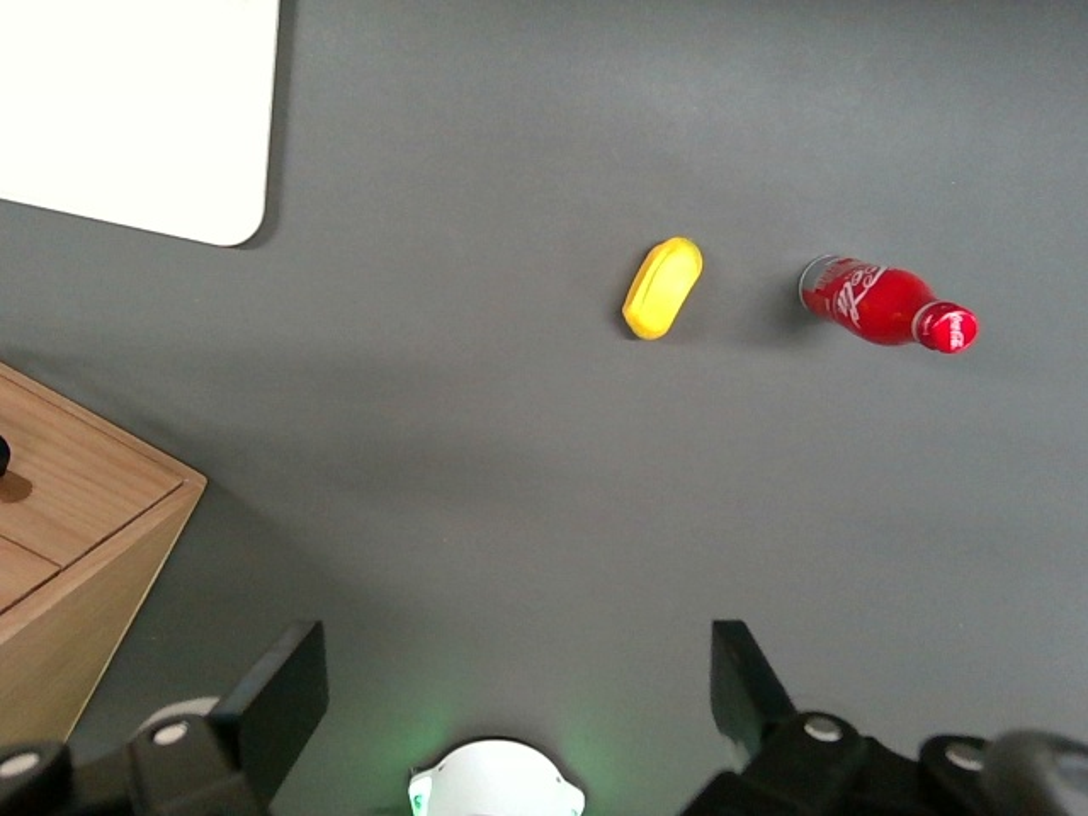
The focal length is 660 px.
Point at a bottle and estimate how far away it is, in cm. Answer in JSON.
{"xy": [889, 306], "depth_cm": 40.9}
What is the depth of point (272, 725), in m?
0.117
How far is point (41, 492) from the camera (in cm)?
46.6
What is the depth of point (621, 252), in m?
0.529
